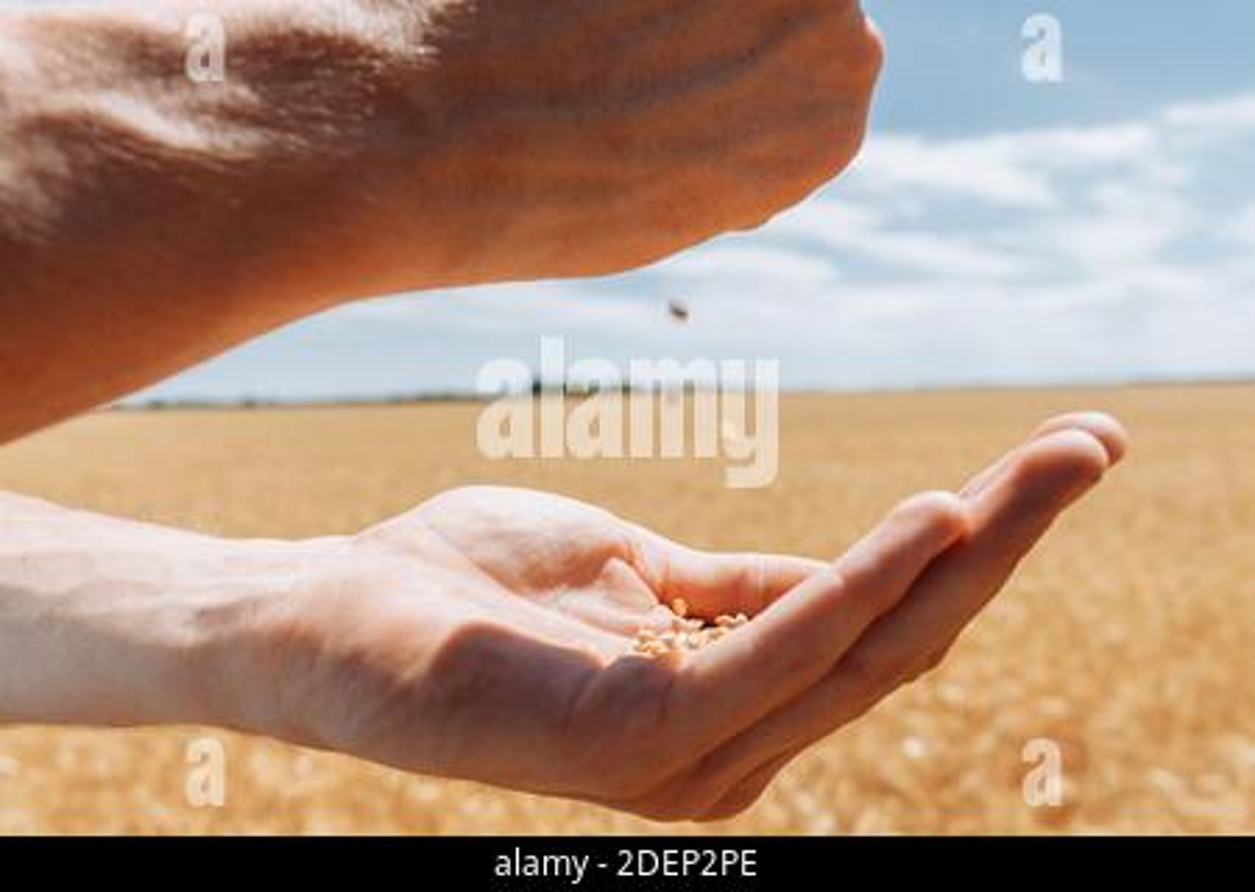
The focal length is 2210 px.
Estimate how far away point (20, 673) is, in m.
0.47
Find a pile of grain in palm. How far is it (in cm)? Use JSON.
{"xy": [687, 631], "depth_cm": 44.6}
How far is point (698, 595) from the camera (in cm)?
46.0
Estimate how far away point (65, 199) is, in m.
0.33
